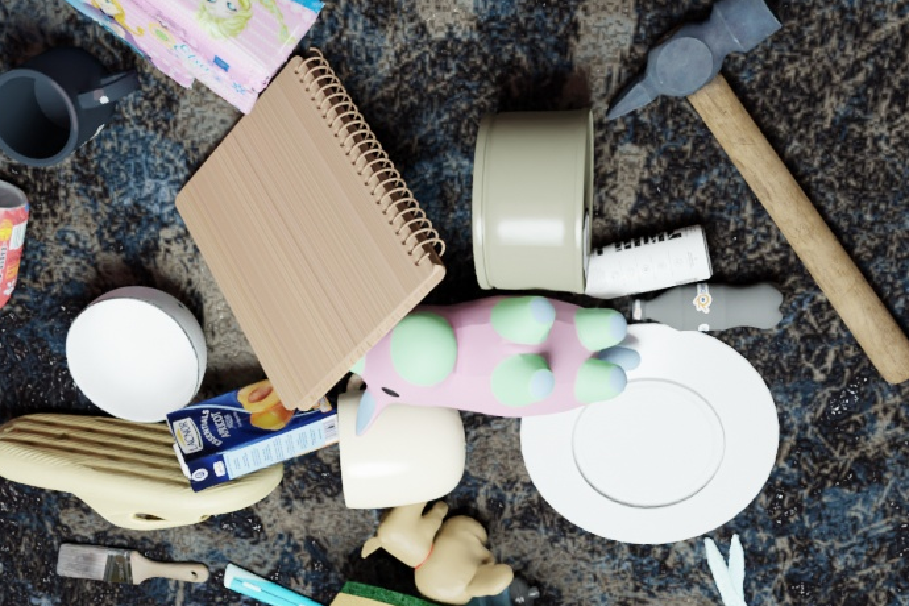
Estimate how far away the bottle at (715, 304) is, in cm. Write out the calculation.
Edges: (631, 306), (781, 306)
Real size across the line of sight ≈ 11.3 cm
Size in pixels = 781 − 631 = 150 px
Focal length ≈ 1210 px
Distance = focal length × real size / size in pixels = 1210 × 11.3 / 150 = 91.2 cm
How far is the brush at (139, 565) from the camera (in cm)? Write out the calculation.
Edges: (57, 559), (209, 577)
Real size across the line of sight ≈ 14.6 cm
Size in pixels = √((209 − 57)² + (577 − 559)²) = 153 px
Distance = focal length × real size / size in pixels = 1210 × 14.6 / 153 = 115.5 cm
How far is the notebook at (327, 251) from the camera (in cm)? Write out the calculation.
Edges: (236, 124), (377, 343)
Real size across the line of sight ≈ 19.0 cm
Size in pixels = √((377 − 236)² + (343 − 124)²) = 260 px
Distance = focal length × real size / size in pixels = 1210 × 19.0 / 260 = 88.4 cm
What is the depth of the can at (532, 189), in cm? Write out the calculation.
Edges: (535, 112), (528, 289)
Real size across the line of sight ≈ 12.5 cm
Size in pixels = √((535 − 528)² + (289 − 112)²) = 177 px
Distance = focal length × real size / size in pixels = 1210 × 12.5 / 177 = 85.5 cm
